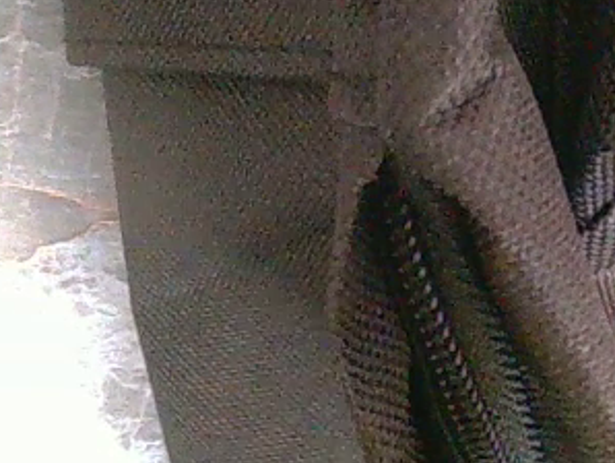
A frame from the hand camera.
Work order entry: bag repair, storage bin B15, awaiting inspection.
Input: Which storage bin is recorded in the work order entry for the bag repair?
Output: Bin B15
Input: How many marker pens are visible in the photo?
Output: None
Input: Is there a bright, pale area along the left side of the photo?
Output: Yes, a bright, pale area is visible along the left side.
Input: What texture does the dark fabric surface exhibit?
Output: A woven texture
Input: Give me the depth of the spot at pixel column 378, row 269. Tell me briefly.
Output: 8 centimeters from the camera.
